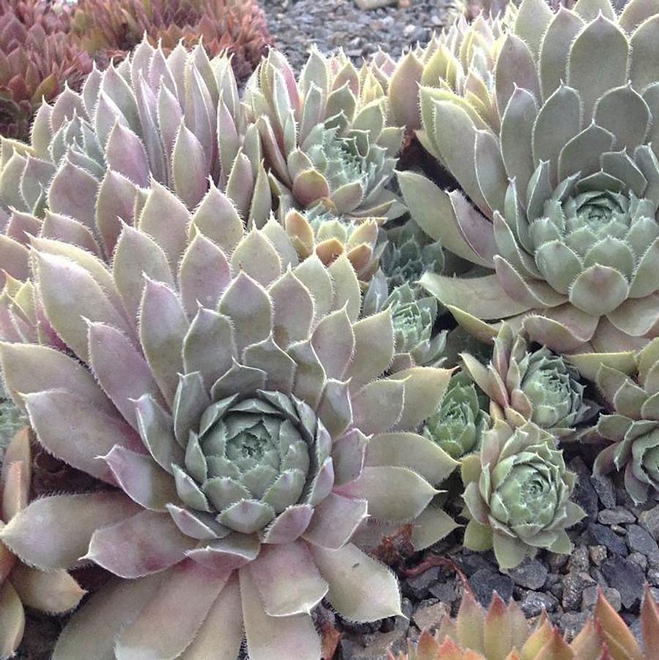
Given the large succulent rosette seen at [326, 135] and the tightly packed center leaves seen at [256, 461], the farther one from the lens is the large succulent rosette.
In real life, the large succulent rosette seen at [326, 135] is about 6.3 centimetres long.
Side to side, the width of the tightly packed center leaves seen at [256, 461] is about 4.0 centimetres.
